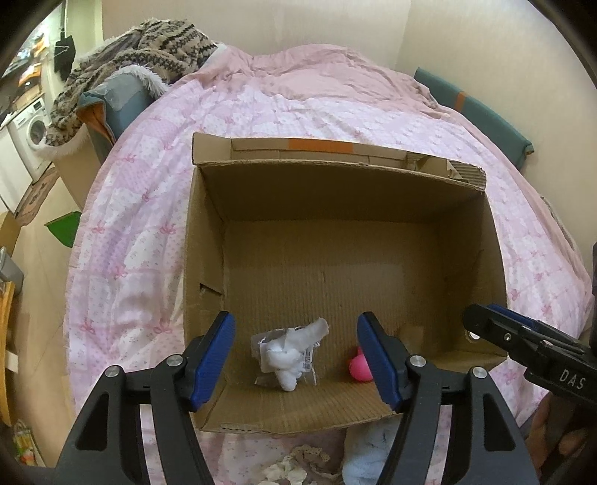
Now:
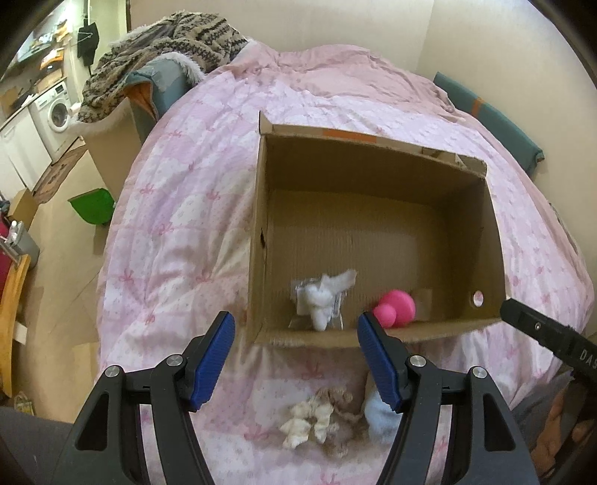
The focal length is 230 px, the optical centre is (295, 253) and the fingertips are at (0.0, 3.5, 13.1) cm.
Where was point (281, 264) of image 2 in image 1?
[241, 314]
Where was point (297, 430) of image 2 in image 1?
out of view
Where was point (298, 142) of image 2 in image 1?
[243, 169]
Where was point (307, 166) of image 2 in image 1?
[261, 195]
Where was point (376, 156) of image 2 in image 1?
[348, 176]
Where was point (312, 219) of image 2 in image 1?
[275, 255]
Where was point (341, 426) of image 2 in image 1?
[320, 482]
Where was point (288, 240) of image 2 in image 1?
[247, 284]
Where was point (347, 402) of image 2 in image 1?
[323, 461]
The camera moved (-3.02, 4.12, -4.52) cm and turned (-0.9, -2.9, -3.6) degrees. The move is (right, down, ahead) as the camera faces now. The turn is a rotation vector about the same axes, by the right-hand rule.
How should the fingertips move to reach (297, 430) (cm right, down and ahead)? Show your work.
Match in image 1: out of view, so can't triangulate
Depth by eye ≈ 15.9 cm
Right of the camera ≈ 0.2 cm
Down from the camera ≈ 15.6 cm
Offset = (right, down, depth) - fingertips = (0.2, 15.6, 15.9) - (0.0, 3.5, 13.1) = (0.2, 12.1, 2.8) cm
Would the fingertips close on that exact spot? no
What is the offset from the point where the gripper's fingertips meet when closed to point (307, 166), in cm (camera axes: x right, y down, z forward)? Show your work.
Match in image 1: (261, 195)
Lens distortion: small
Corrected for the turn = (261, 195) rotated by (0.9, 2.9, 3.6) degrees = (276, 190)
Shift in x = 276 - 307 = -31 px
Pixels from centre = 276 - 295 = -19 px
Depth = (focal length × move right - pixels from centre × move ahead) / shift = (230 × (-3.02) - (-19) × (-4.52)) / (-31) = (-694.6 - 85.88) / (-31) = -780.48 / (-31) = 25.2 cm
Right of the camera ≈ 1.4 cm
Down from the camera ≈ -10.0 cm
Offset = (right, down, depth) - fingertips = (1.4, -10.0, 25.2) - (0.0, 3.5, 13.1) = (1.4, -13.5, 12.1) cm
Would the fingertips close on that exact spot? no
